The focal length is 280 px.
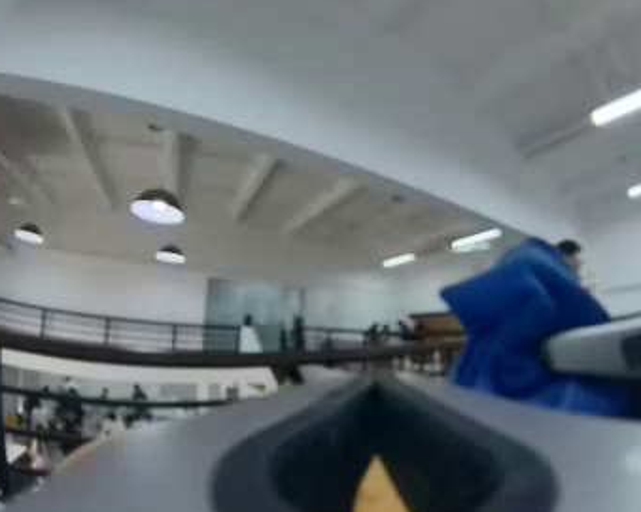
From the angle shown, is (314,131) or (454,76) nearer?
(314,131)

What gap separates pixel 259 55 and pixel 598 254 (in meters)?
6.138

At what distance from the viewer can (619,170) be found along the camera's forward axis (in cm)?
310.3

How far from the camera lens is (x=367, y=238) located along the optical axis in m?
6.965

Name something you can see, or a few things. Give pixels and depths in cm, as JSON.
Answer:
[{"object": "cloth", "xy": [524, 324], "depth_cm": 13.2}]

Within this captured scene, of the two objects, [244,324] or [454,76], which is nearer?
[454,76]

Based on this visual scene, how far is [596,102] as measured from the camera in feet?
7.524

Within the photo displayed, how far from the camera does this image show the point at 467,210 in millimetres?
2402

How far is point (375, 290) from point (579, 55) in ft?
21.407

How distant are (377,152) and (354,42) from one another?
1141mm

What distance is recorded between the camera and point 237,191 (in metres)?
5.559

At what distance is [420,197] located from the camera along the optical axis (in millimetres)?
2206

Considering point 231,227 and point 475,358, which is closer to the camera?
point 475,358

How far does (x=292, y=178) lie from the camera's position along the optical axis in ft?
16.090

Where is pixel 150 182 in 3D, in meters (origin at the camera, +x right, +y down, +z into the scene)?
(-3.096, -1.271, 4.807)

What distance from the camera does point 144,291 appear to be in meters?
5.641

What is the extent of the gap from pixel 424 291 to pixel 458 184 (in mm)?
4924

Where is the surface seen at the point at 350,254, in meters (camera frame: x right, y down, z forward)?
(0.801, -0.045, 7.590)
